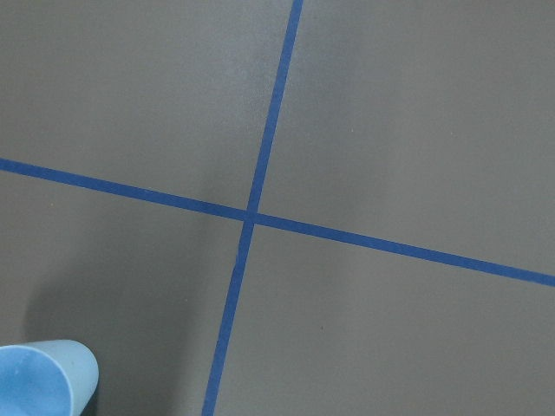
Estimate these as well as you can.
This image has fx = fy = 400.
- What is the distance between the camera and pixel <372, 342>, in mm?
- 364mm.
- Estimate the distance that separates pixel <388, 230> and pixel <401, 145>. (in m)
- 0.086m.
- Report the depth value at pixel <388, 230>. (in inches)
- 15.0in.
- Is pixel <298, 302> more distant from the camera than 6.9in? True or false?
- True.
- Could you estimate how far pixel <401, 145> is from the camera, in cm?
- 39.5cm.
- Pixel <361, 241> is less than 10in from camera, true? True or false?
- False.
